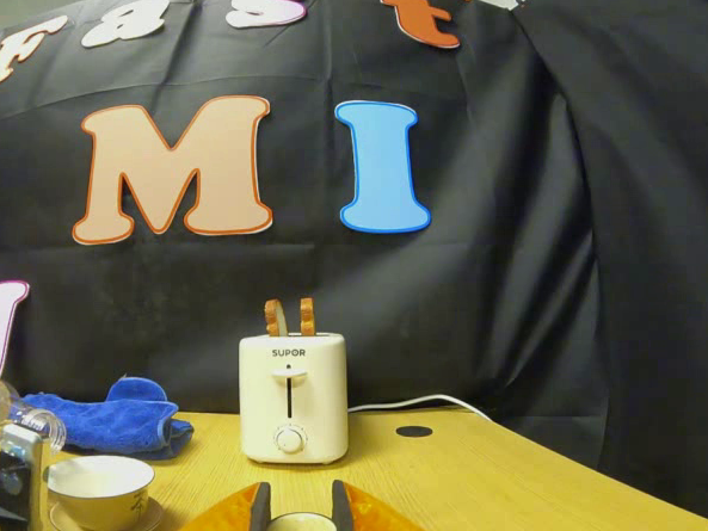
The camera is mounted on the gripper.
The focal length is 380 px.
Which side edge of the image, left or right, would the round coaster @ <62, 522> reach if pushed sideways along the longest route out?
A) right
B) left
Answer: A
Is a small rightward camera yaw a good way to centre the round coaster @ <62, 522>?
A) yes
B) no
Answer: B
